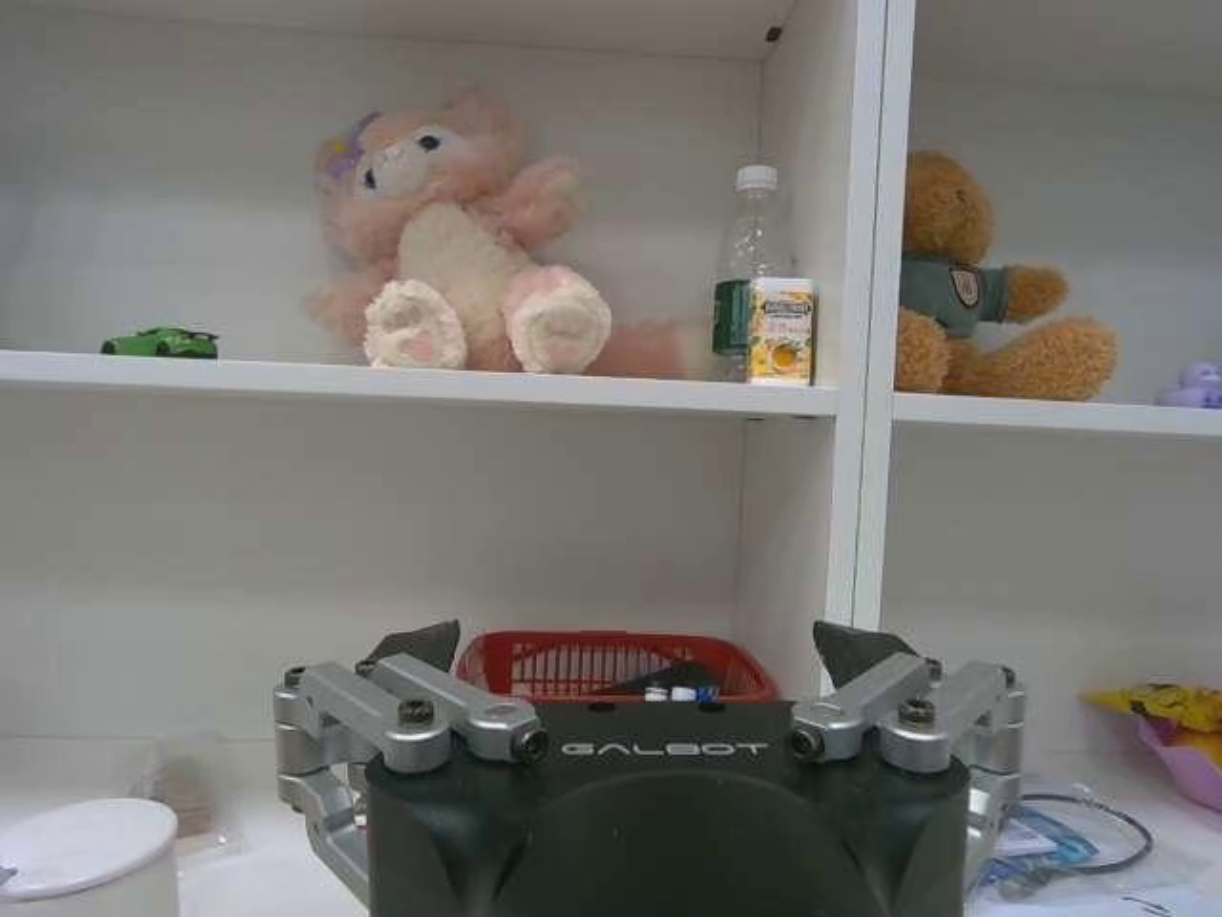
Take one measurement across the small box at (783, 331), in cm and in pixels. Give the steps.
Physical size ≈ 4.6 cm
Edges: (749, 330), (813, 332)
Size in the image = √((813 − 749)² + (332 − 330)²) = 64 px
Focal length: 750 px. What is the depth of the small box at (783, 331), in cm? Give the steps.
Distance = focal length × physical size / size in the image = 750 × 4.6 / 64 = 53.9 cm
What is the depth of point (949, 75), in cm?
71.1
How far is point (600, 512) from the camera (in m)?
0.72
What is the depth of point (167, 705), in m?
0.71
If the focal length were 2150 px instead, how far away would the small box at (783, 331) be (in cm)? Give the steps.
Distance = focal length × physical size / size in the image = 2150 × 4.6 / 64 = 154.5 cm
